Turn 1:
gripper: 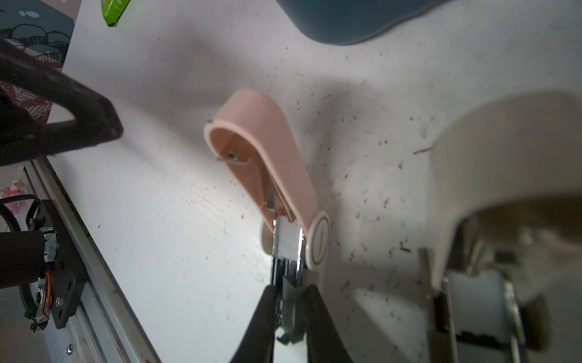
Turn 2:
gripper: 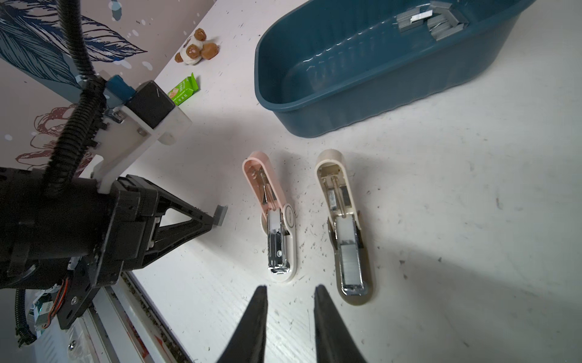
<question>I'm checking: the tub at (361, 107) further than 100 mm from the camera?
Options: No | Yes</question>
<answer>Yes</answer>
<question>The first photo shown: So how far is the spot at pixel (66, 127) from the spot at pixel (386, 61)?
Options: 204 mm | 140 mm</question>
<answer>140 mm</answer>
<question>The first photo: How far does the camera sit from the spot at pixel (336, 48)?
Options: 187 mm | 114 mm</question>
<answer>114 mm</answer>
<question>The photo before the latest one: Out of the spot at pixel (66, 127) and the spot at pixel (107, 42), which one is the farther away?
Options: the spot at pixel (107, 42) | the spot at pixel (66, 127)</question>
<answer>the spot at pixel (107, 42)</answer>
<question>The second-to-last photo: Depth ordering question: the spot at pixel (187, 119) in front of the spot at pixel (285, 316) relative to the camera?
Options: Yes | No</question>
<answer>No</answer>
